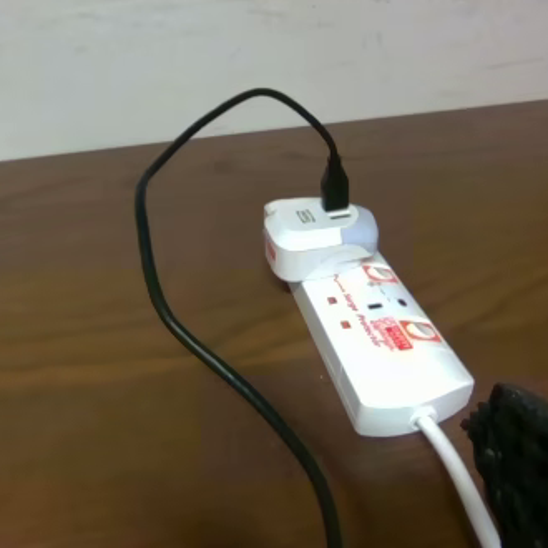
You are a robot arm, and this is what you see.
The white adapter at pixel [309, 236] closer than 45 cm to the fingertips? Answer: yes
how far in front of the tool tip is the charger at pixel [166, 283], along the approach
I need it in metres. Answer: 0.266 m
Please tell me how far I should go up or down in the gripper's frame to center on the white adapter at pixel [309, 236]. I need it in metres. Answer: 0.060 m down
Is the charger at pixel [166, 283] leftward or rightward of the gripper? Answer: left
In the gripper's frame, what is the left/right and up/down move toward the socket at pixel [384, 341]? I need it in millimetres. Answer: 99 mm to the right, then 94 mm down
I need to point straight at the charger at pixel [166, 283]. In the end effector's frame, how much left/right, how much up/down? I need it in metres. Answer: 0.022 m to the left, then 0.112 m down
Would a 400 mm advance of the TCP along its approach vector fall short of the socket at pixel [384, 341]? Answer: no
